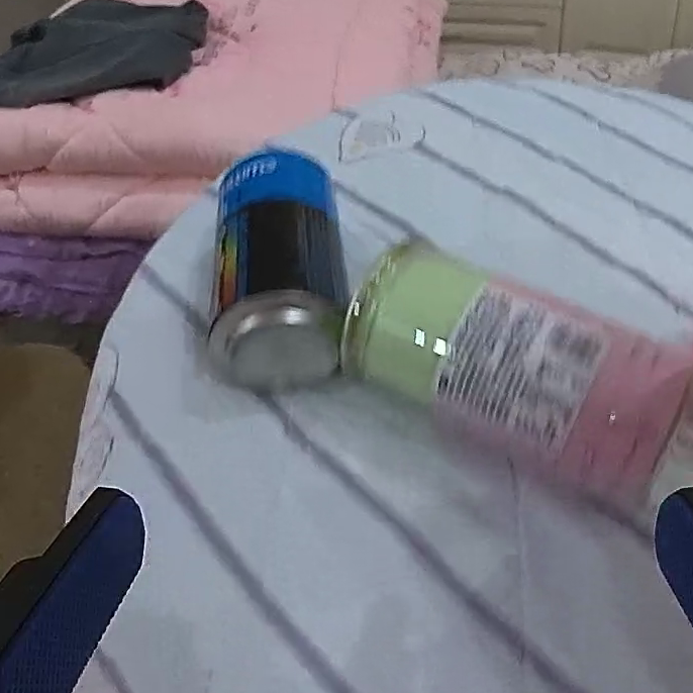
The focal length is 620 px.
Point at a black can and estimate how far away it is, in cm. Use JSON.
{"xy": [277, 276], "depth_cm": 24.6}
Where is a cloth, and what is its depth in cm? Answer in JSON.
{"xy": [103, 43], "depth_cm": 86.6}
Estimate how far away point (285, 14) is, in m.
1.051
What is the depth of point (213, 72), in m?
0.886
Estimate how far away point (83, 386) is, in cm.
63.3
